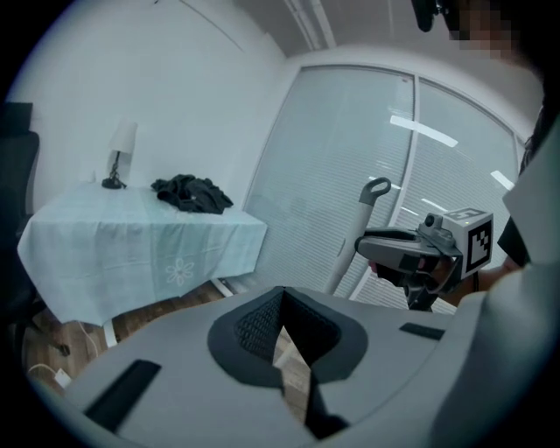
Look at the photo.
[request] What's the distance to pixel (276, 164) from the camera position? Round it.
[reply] 40 in
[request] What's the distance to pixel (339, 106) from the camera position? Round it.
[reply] 31 in
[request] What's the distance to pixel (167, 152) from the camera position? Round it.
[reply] 27 in
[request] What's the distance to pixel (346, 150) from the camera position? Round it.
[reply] 31 in
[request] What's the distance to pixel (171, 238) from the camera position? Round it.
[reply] 18 in
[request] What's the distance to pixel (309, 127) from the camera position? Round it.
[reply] 35 in
